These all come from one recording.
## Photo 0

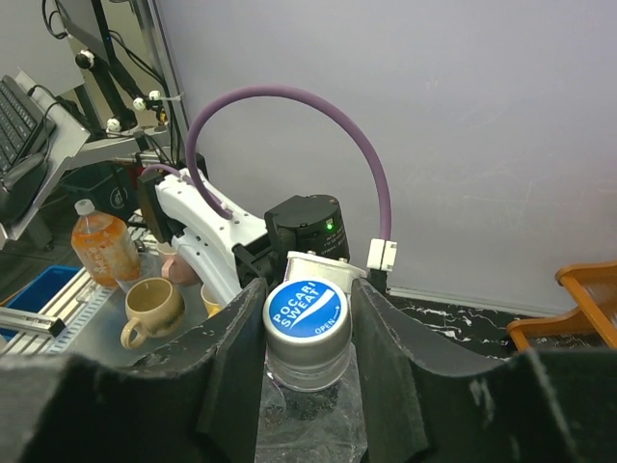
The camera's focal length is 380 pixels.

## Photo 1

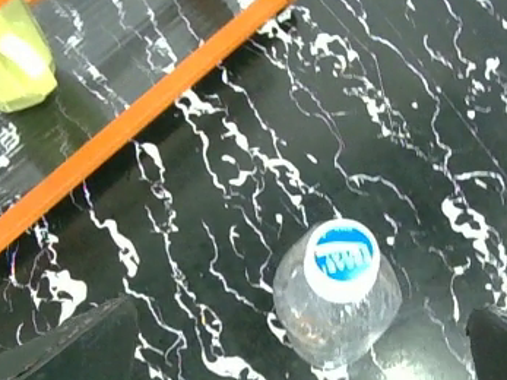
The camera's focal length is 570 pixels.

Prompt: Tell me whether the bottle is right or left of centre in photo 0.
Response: left

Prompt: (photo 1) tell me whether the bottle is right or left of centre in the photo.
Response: right

